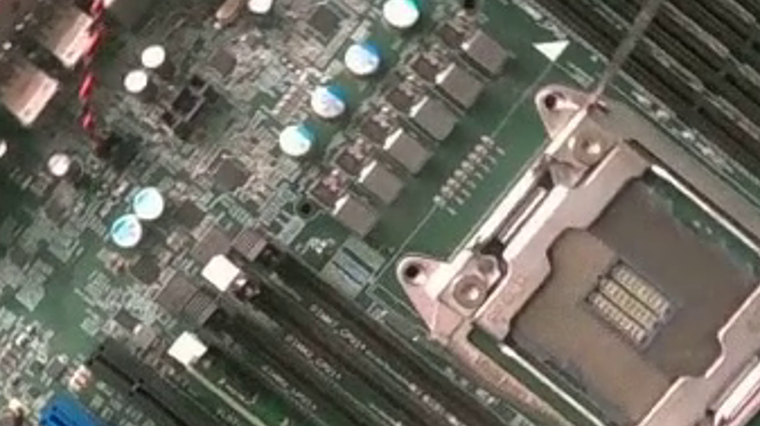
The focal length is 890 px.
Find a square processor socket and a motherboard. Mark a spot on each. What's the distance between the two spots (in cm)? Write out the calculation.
Square processor socket: pixel (623, 298), depth ≈ 22.8 cm
Motherboard: pixel (483, 282), depth ≈ 22.4 cm
Gap in the image plane ≈ 3.7 cm
Depth gap = 22.8 - 22.4 = 0.4 cm
Distance = √(gap in the image plane² + depth gap²) = √(3.7² + 0.4²) = 3.7 cm
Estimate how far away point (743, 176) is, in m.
0.225
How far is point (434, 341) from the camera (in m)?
0.229
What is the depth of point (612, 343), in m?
0.227
